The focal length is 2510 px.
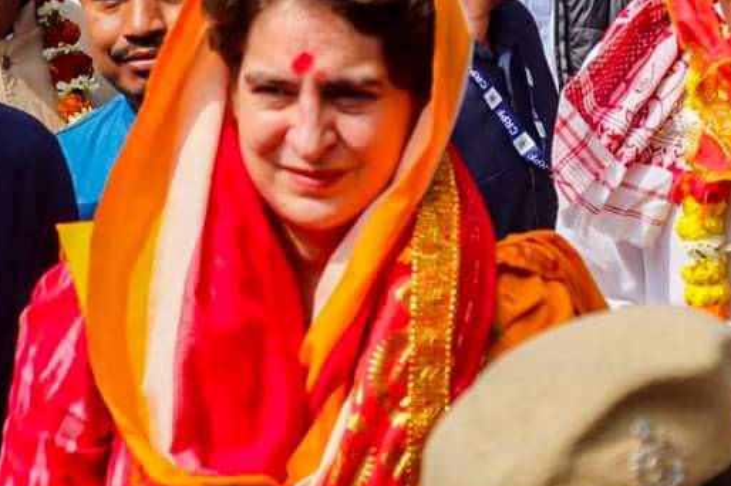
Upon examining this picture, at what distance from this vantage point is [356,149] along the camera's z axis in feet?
12.2

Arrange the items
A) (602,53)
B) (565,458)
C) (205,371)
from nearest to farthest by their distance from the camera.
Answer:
1. (565,458)
2. (205,371)
3. (602,53)

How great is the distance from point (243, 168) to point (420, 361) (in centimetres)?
42

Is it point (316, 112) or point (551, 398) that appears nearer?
point (551, 398)

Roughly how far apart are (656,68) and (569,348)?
192 centimetres

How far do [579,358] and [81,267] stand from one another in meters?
1.05

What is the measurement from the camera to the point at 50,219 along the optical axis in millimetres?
4608

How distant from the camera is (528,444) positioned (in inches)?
112

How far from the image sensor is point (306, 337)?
3.72 metres

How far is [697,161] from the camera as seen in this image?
184 inches

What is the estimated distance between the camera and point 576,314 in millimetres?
3775

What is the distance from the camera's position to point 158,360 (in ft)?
12.1

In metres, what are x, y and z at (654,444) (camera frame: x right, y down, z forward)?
(0.33, 0.23, 2.90)

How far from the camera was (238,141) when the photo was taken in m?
3.82

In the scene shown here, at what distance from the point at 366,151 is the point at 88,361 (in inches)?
20.3

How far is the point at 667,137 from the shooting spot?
4785mm

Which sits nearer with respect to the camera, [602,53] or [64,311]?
[64,311]

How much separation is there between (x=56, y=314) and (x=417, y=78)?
2.14ft

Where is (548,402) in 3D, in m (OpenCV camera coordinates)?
(0.21, 0.18, 2.89)

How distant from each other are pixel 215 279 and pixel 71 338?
0.24 m

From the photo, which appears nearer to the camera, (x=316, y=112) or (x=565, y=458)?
(x=565, y=458)

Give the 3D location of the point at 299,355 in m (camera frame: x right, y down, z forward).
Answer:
(-0.10, 0.17, 3.73)

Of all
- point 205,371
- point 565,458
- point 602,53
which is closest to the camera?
point 565,458
